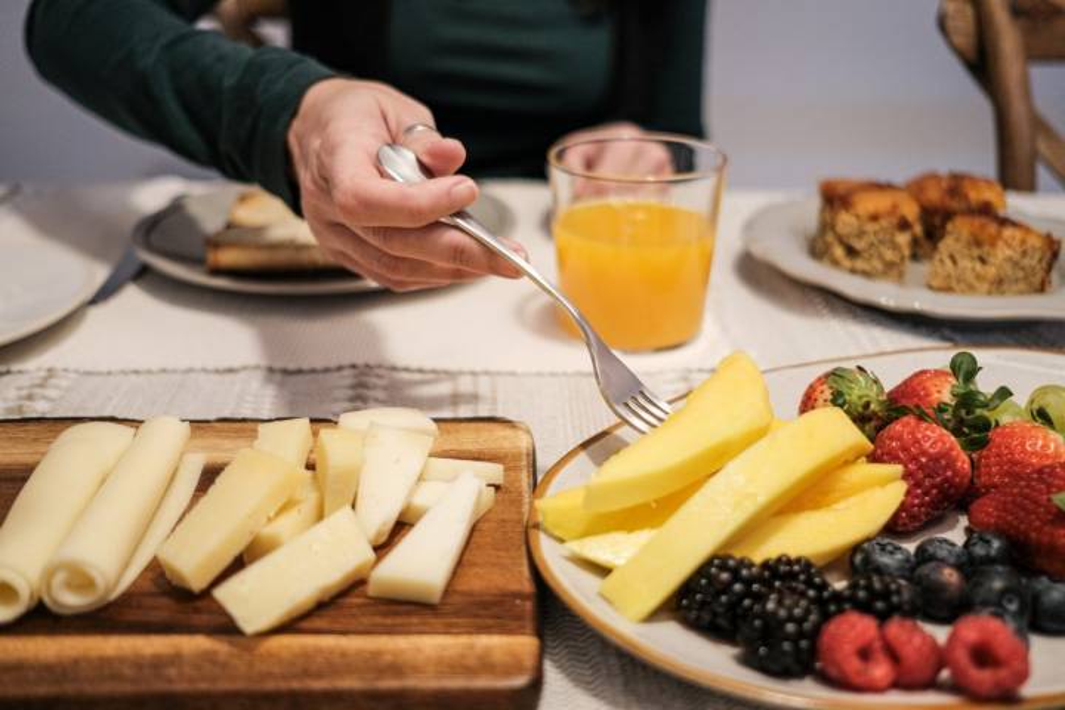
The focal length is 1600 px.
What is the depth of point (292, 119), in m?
0.76
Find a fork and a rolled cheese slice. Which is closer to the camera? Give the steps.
Fork: at (599, 351), depth ~ 68.2 cm
Rolled cheese slice: at (114, 519), depth ~ 57.9 cm
Depths: 57.9 < 68.2
Answer: rolled cheese slice
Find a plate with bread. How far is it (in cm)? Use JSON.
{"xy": [255, 244], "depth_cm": 81.7}
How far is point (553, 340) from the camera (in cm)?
79.4
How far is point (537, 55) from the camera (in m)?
1.05
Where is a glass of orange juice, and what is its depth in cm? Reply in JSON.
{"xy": [636, 234], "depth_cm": 79.4}
